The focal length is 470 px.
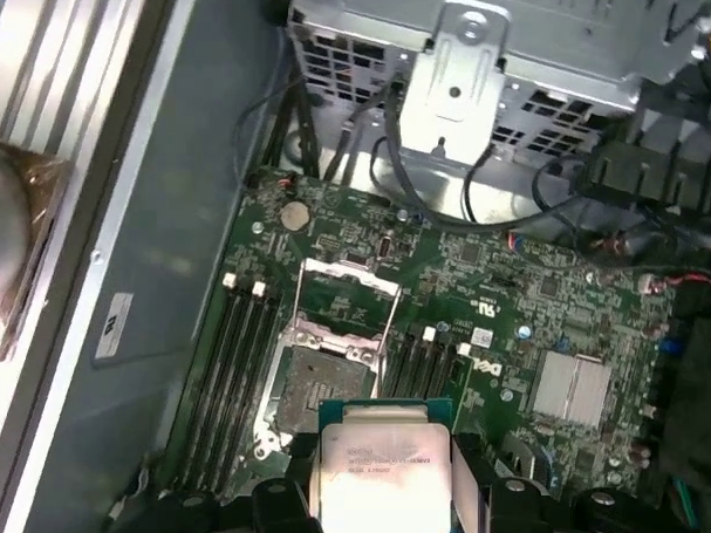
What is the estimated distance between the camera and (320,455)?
149 mm

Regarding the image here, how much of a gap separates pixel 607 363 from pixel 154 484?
12.35 inches

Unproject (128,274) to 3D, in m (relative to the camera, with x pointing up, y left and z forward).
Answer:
(-0.004, 0.103, 0.210)

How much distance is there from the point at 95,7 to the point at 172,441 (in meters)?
0.33

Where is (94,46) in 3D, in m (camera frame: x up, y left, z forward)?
(0.170, 0.201, 0.359)

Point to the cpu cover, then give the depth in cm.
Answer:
(349, 292), 31.8 cm

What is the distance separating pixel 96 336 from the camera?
0.20m

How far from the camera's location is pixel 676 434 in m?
0.28

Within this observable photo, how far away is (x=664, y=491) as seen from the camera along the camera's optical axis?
29.0cm

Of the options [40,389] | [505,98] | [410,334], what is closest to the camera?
[40,389]

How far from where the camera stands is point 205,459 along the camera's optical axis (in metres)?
0.31

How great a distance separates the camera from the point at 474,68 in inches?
9.62

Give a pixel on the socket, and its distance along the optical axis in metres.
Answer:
(322, 384), 0.310 metres

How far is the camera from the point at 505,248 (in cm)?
31.7

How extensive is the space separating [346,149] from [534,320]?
18.0 cm

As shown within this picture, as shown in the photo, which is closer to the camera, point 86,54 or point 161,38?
point 161,38

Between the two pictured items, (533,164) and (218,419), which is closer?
(218,419)

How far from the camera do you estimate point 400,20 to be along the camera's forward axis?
0.25 metres

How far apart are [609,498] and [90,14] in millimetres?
442
